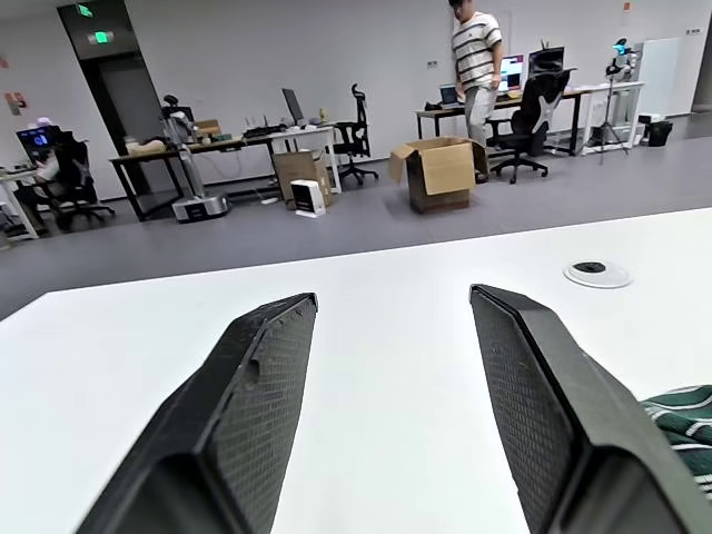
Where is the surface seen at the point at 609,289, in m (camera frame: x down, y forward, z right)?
(0.002, 0.372, 0.267)

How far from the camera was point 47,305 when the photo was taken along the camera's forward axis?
0.53m

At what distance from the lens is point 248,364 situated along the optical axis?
0.06m

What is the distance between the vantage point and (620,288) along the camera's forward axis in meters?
0.37

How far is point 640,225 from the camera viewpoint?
0.49 m

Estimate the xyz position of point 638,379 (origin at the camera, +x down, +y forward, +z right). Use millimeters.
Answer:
(71, 258, 208)

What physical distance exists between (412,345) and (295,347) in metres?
0.25

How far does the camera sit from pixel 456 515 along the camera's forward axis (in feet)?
0.63

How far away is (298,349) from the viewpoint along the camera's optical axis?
0.289 feet

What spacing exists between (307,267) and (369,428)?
311mm

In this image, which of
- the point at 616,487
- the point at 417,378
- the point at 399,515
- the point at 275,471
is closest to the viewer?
the point at 616,487

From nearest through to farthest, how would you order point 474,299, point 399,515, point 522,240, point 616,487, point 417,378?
point 616,487 → point 474,299 → point 399,515 → point 417,378 → point 522,240

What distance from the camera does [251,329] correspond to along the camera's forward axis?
0.07 m

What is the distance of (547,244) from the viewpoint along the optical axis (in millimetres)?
478

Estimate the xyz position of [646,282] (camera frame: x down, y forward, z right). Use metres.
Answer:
(-0.006, 0.376, 0.312)

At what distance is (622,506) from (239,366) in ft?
0.21

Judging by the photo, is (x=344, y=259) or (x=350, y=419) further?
(x=344, y=259)

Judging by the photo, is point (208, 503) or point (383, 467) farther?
point (383, 467)

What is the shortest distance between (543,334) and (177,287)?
559 mm

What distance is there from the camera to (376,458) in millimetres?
225

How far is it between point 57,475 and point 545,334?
0.36 meters

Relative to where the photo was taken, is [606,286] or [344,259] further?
[344,259]

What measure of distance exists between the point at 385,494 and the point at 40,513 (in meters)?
0.25
